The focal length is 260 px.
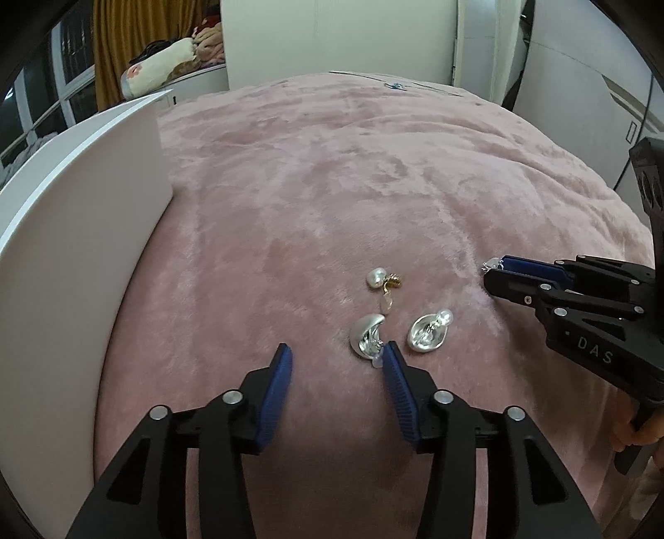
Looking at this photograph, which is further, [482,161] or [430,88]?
[430,88]

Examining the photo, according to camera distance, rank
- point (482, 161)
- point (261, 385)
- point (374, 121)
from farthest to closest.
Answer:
point (374, 121) > point (482, 161) > point (261, 385)

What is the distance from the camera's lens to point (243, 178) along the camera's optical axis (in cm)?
20.0

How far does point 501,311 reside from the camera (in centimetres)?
14.0

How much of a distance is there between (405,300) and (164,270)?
0.508 feet

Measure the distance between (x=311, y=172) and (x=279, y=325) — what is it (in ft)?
0.473

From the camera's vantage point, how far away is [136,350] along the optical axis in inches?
4.30

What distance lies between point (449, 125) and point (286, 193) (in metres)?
0.300

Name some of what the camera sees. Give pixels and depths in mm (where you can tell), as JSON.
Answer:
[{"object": "white box", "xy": [75, 232]}, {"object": "pearl-and-gold drop earring", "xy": [384, 282], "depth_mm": 146}, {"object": "pearl", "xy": [429, 333], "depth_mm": 128}, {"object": "silver crescent earring", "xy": [367, 340], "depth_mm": 126}, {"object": "pink blanket", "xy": [332, 186], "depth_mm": 195}]

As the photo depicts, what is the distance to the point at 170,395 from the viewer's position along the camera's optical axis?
0.329ft

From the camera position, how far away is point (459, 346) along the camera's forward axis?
0.128 m

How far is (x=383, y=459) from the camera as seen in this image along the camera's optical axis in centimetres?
9.5

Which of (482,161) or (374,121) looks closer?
(482,161)

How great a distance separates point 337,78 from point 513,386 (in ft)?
2.042

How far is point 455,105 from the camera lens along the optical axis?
37.5cm

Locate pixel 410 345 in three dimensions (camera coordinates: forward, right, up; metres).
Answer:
(0.126, 0.039, -0.031)

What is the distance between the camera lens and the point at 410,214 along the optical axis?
0.597ft

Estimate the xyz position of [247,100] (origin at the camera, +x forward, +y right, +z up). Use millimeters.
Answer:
(350, -157, 336)
